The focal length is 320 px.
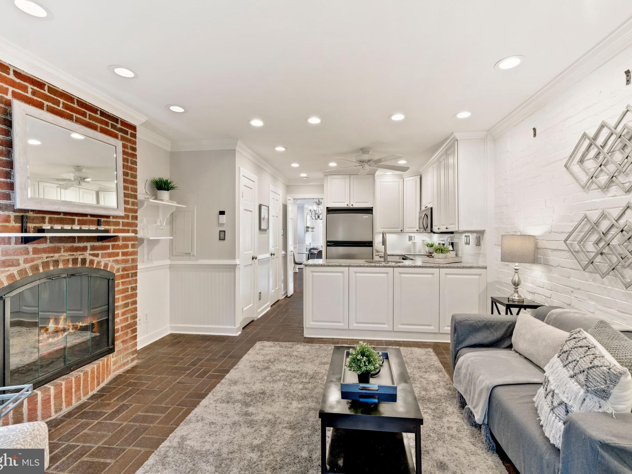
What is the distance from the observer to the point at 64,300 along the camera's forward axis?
99.8 inches

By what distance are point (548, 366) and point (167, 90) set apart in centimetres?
331

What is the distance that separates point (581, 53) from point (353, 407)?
271 cm

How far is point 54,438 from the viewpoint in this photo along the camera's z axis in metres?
2.07

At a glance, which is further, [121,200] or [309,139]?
[309,139]

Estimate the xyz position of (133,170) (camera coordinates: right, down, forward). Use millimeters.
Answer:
(-1857, -678, 3271)

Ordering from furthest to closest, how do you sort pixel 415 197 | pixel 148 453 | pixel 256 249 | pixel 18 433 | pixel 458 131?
pixel 415 197, pixel 256 249, pixel 458 131, pixel 148 453, pixel 18 433

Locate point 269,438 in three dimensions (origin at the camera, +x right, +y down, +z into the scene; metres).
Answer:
(-0.29, 1.26, 1.99)

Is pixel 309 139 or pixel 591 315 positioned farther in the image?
pixel 309 139

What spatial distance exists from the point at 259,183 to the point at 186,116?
195cm

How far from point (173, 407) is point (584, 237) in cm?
326

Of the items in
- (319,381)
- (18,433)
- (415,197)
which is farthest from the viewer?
(415,197)

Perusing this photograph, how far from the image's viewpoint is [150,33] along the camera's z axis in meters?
1.95

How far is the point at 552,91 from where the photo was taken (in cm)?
255

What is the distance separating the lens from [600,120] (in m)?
2.10

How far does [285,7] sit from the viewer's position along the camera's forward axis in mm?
1721

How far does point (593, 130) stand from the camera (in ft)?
7.09

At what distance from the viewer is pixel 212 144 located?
4183 millimetres

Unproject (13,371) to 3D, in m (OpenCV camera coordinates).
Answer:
(-1.98, 0.88, 2.12)

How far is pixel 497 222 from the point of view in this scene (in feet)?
11.9

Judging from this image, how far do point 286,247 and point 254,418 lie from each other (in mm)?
4928

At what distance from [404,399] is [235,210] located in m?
3.18
